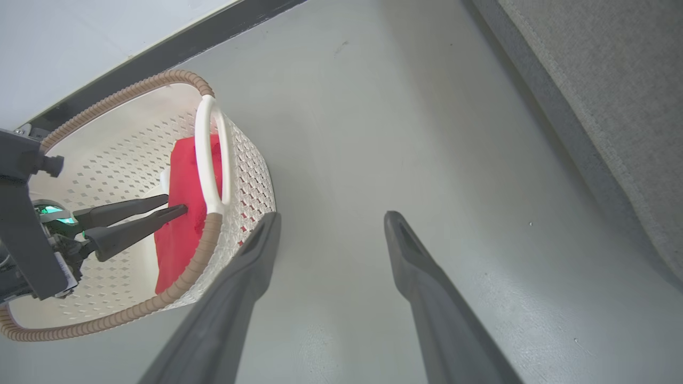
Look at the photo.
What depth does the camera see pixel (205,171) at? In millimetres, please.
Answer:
About 195 millimetres.
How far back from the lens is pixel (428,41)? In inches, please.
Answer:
About 13.6 inches.
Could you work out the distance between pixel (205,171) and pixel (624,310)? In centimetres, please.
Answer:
About 38.8 centimetres.
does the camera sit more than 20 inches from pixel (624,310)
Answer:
No.
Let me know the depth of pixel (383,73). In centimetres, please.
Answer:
About 35.5 centimetres.
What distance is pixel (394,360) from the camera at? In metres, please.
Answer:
About 0.273 metres.
